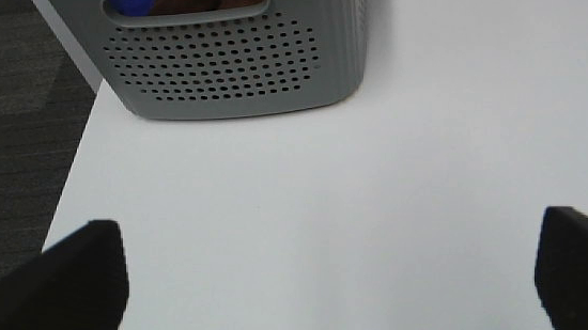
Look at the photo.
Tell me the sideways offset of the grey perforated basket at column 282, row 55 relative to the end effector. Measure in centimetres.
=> Left 3.1 centimetres.
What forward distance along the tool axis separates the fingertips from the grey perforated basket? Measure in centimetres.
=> ~30.8 centimetres.
